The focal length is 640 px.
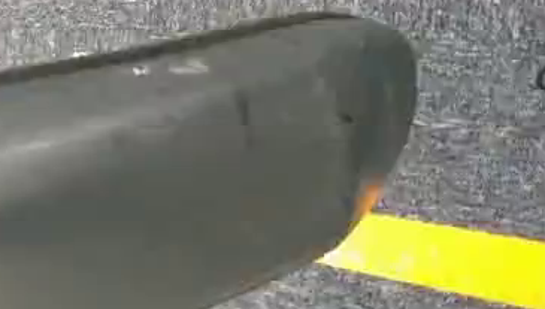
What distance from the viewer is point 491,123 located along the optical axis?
54.3 cm

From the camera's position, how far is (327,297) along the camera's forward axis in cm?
62.4

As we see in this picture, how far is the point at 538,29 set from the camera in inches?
20.50

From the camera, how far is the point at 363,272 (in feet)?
1.99

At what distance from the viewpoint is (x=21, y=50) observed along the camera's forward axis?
782 mm

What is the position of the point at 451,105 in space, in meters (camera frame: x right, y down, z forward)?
(0.144, -0.042, 0.555)

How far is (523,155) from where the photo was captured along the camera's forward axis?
0.54m

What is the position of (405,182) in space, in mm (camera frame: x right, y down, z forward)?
(110, 23, 580)

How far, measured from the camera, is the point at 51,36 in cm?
75.6

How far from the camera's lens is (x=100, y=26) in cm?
71.5

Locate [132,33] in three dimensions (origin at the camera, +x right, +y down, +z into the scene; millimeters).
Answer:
(-157, -135, 695)

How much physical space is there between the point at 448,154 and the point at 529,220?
76 mm

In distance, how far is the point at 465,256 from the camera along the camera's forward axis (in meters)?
0.57
